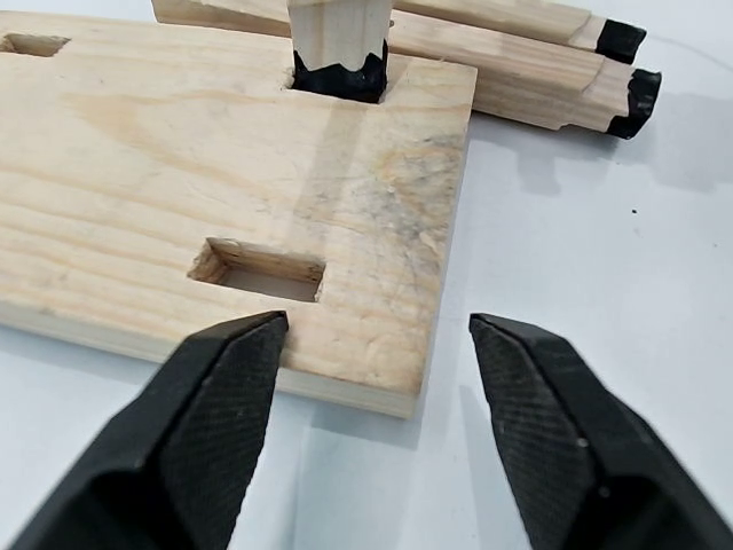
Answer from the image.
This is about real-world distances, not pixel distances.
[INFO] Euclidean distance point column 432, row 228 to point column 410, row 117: 5.7cm
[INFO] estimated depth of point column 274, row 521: 10.2cm
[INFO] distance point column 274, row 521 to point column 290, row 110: 14.7cm
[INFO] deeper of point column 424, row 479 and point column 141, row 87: point column 141, row 87
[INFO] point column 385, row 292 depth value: 10.1cm
